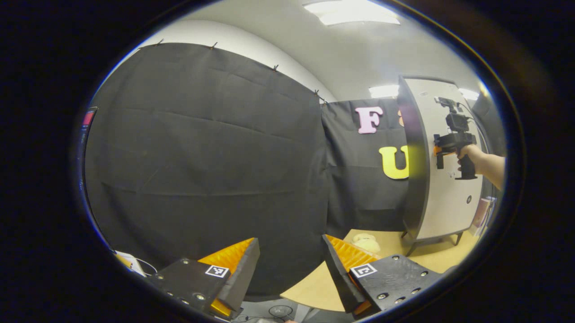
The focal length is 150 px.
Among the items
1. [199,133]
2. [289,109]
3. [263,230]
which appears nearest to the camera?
[199,133]

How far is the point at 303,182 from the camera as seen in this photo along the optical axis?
1.169m

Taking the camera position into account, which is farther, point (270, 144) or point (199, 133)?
point (270, 144)

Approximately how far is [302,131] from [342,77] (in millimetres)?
2877

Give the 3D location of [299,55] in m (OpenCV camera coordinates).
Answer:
(0.245, -2.598, 2.193)

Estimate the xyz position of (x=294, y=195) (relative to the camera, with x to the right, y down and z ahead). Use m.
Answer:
(0.044, 0.275, 1.065)

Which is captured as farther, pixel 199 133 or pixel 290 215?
pixel 290 215

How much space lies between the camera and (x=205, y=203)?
0.595 meters

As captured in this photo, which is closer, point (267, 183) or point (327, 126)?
point (267, 183)

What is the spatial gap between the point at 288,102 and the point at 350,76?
9.271 feet

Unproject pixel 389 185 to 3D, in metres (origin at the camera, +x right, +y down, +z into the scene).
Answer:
(0.942, 0.224, 1.089)

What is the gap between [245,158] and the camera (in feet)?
2.609

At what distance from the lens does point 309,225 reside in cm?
115.2

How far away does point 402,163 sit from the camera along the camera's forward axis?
107.7 centimetres

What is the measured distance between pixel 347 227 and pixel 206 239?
1254 millimetres

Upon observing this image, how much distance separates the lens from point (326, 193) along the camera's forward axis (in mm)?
1401

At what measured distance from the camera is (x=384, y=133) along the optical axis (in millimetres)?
1258

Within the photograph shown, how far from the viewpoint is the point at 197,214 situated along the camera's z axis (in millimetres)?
552

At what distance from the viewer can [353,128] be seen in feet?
4.795

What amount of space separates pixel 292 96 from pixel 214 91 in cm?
75.3

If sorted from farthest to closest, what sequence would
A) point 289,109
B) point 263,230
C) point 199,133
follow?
1. point 289,109
2. point 263,230
3. point 199,133

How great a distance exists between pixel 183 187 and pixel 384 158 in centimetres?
158.9

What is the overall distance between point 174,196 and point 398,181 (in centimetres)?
163.5
